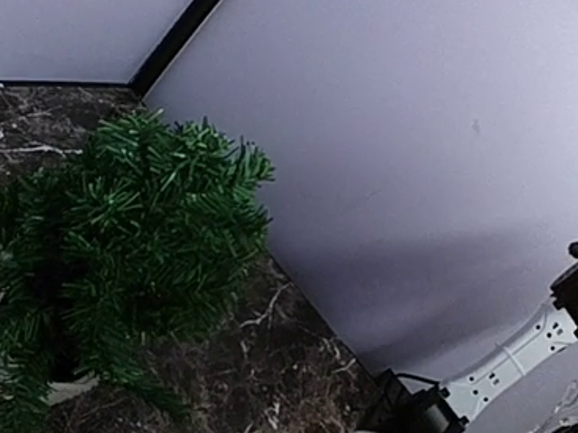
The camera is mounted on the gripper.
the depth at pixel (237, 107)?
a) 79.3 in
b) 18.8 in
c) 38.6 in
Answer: c)
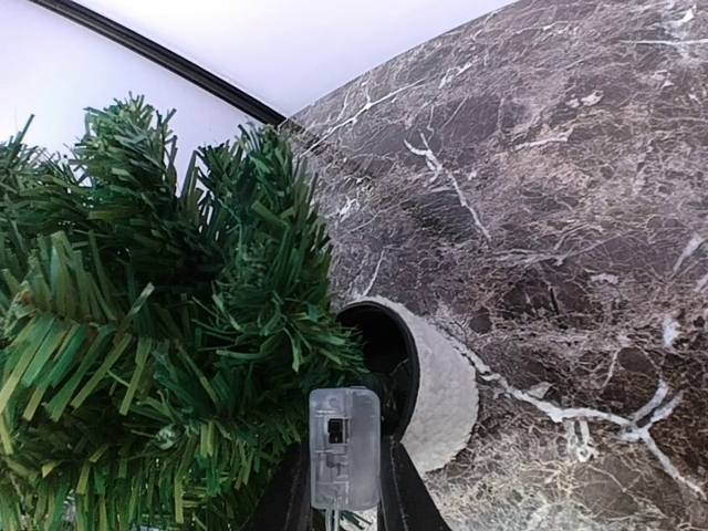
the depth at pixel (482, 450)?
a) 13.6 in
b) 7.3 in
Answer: b)
